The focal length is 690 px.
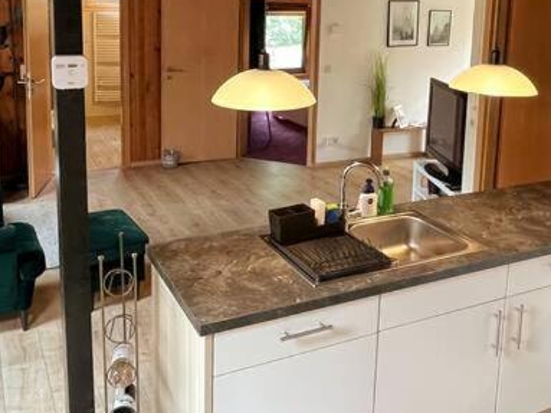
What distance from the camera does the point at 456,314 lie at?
8.40 ft

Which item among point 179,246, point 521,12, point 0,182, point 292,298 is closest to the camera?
point 292,298

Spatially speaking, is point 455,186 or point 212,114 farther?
point 212,114

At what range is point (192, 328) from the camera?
85.3 inches

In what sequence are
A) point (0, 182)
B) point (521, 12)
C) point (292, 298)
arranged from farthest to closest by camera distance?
point (0, 182) → point (521, 12) → point (292, 298)

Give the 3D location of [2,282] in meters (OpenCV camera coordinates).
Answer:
(-1.45, 0.39, 3.75)

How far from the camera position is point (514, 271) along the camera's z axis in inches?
104

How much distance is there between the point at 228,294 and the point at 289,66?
27.9 ft

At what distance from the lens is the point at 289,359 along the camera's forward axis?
2.25 meters

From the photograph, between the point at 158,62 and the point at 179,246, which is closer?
the point at 179,246

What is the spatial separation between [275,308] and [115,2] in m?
8.09

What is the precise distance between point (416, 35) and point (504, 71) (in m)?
5.46

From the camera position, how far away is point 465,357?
2644 millimetres

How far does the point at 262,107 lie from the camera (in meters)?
2.06

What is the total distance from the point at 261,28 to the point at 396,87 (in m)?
1.77

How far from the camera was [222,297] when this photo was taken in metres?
2.21

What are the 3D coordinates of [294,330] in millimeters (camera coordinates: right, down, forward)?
(63, 387, 2220)

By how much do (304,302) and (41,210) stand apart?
426 centimetres

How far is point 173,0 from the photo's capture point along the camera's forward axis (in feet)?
23.2

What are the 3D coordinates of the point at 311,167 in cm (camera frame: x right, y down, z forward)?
(40, -43, 743)

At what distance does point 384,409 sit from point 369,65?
5.49 meters

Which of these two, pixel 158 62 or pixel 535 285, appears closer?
pixel 535 285

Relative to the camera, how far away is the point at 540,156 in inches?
172
